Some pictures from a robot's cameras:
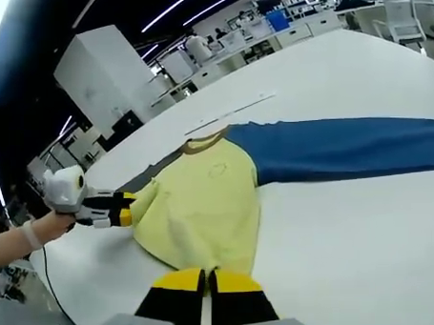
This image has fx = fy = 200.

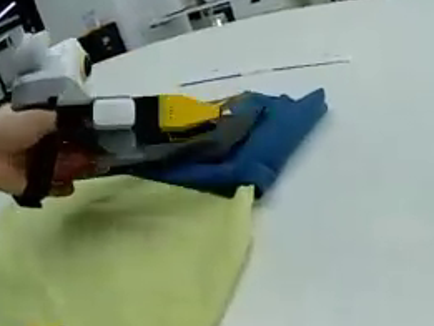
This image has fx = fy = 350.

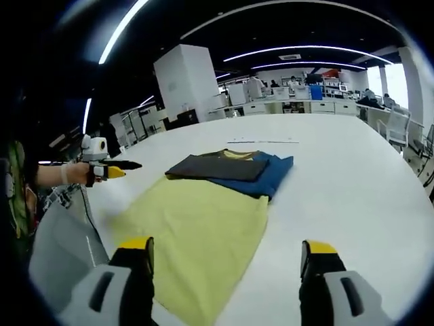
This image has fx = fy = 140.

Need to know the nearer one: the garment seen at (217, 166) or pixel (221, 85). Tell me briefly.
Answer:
The garment seen at (217, 166) is the nearer one.
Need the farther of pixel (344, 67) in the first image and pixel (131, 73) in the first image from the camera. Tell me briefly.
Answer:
The more distant is pixel (131, 73) in the first image.
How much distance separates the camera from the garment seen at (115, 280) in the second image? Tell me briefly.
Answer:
Depth: 0.22 metres.
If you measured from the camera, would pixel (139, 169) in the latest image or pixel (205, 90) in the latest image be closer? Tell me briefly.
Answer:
pixel (139, 169) in the latest image
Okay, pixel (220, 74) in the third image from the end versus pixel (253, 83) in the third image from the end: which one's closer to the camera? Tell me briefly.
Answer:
Pixel (253, 83) in the third image from the end is nearer.
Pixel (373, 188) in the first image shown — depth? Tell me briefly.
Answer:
Close to 0.16 metres.
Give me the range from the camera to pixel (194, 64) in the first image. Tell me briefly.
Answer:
The depth is 2.41 metres.
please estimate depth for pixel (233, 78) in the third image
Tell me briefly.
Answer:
I'd estimate 5.36 metres.
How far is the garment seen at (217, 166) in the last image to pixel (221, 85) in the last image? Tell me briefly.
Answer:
I get 6.08 metres.
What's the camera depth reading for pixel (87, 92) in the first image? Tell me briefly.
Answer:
That's 2.52 metres.
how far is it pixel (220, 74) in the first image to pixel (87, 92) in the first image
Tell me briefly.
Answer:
Somewhere around 2.07 metres.
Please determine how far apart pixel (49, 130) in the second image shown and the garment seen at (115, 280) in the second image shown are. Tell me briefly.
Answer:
Somewhere around 0.13 metres.
